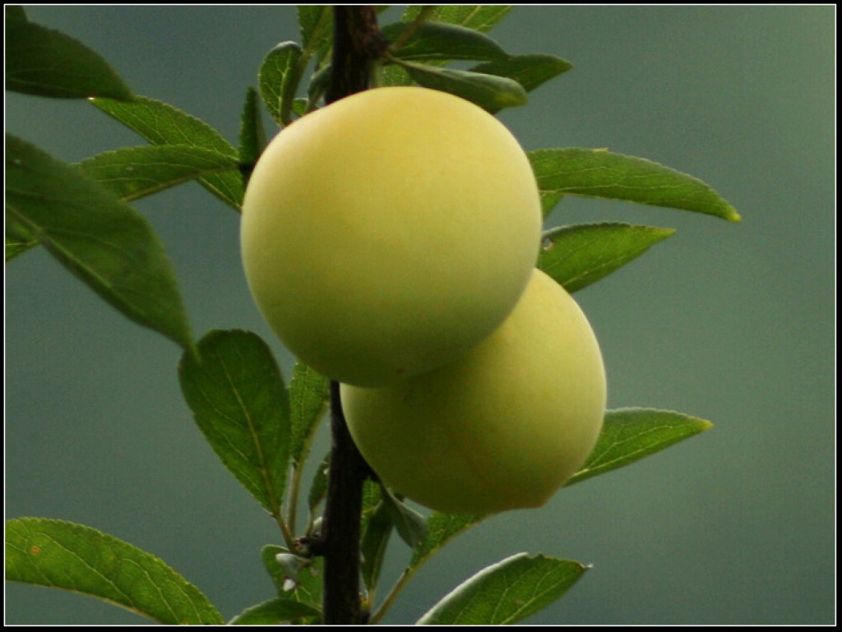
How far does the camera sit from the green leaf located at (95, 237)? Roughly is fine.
21 centimeters
